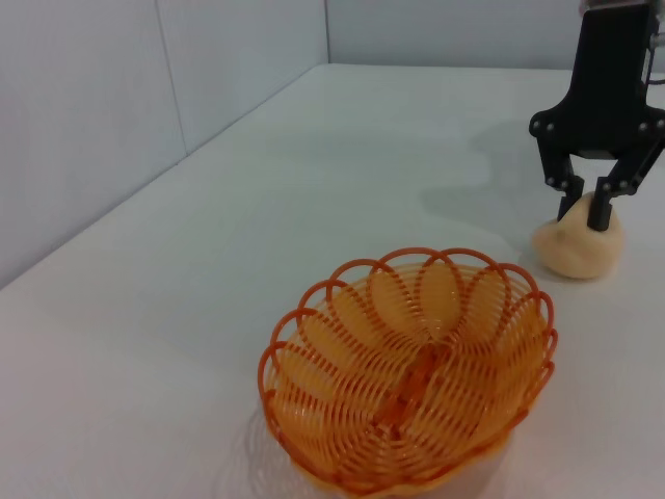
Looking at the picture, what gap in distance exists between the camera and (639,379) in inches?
12.69

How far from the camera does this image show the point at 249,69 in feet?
2.25

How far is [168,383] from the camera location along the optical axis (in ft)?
1.12

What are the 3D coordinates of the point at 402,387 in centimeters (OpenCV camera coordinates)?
(3.8, 6.6, 31.2)

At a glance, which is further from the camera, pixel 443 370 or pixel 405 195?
pixel 405 195

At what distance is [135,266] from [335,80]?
441 mm

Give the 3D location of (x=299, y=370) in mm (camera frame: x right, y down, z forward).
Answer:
(-13, 57, 306)

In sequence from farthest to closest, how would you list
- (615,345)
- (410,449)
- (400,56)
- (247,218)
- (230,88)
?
1. (400,56)
2. (230,88)
3. (247,218)
4. (615,345)
5. (410,449)

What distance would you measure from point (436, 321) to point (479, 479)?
96 mm

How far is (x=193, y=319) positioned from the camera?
388 millimetres

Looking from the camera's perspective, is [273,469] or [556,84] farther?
[556,84]

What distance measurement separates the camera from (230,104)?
662 millimetres

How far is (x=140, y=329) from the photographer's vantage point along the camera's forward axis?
38.4 cm

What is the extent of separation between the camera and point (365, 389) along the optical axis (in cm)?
31.4

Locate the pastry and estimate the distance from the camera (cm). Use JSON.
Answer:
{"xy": [577, 252], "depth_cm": 38.6}

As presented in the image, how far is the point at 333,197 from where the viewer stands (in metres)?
0.52

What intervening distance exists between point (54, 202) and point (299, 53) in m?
0.41

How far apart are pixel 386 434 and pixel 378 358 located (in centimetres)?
5.3
